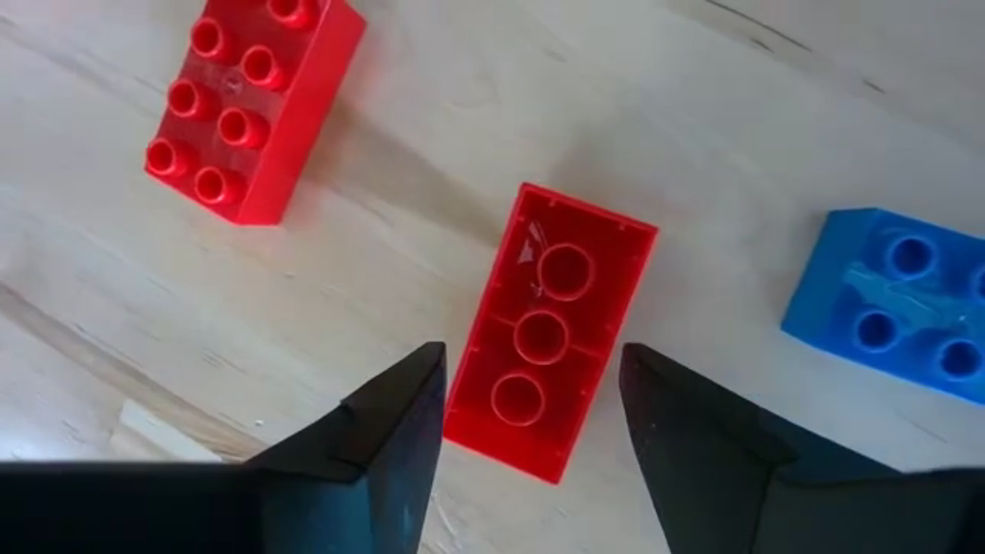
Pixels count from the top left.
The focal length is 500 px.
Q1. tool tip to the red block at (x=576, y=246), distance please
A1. I'd put it at 3 cm.

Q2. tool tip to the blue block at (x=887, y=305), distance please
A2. I'd put it at 7 cm.

